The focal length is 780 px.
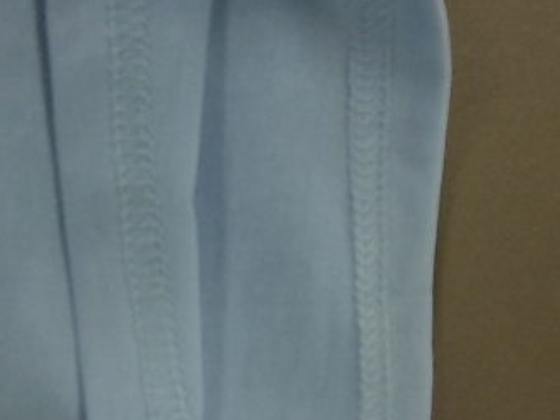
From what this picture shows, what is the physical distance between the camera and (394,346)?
6.83 inches

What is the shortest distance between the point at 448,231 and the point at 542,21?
51 mm

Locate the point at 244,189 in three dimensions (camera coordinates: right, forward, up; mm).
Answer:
(-7, 159, 4)

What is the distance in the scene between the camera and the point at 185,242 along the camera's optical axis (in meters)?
0.158

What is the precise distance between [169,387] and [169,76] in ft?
0.207

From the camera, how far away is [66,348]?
0.510ft

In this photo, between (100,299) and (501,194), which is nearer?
(100,299)

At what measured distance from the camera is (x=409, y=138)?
0.552 ft

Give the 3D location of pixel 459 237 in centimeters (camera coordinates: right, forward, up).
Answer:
(4.0, 17.5, -0.6)

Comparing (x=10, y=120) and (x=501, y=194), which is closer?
(x=10, y=120)

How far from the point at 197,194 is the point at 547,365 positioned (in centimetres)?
9.2

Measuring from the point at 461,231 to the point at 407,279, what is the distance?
0.054 ft

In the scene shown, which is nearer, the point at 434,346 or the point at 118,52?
the point at 118,52

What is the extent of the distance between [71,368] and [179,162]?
4.7 cm

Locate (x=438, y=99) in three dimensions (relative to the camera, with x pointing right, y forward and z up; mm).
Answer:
(34, 168, 24)

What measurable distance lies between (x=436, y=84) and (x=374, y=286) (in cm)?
4.5

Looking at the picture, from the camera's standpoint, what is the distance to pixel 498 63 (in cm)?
17.1

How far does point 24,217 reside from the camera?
0.150 m

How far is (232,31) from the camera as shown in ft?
0.506

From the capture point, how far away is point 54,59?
146mm

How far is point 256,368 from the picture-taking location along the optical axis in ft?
0.546
